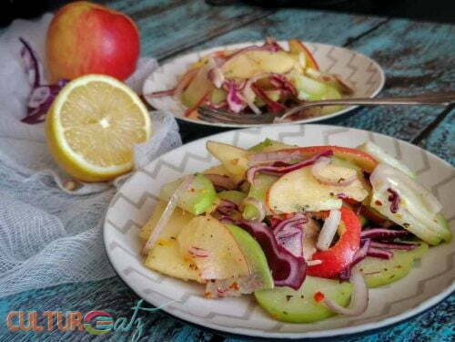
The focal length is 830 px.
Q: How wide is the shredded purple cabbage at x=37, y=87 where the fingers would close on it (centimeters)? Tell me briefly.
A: Around 2.7cm, I'd say.
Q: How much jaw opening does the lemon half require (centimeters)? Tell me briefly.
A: I'd estimate 6.4cm.
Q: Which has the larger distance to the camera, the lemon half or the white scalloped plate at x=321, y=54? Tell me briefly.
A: My answer is the white scalloped plate.
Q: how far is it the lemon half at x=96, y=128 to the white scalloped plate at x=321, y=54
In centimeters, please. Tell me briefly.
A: Around 21.9cm.
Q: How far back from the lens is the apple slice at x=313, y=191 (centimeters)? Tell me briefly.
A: Looks like 42.8cm.
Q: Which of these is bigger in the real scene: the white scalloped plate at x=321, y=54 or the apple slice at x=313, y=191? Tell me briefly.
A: I think the white scalloped plate.
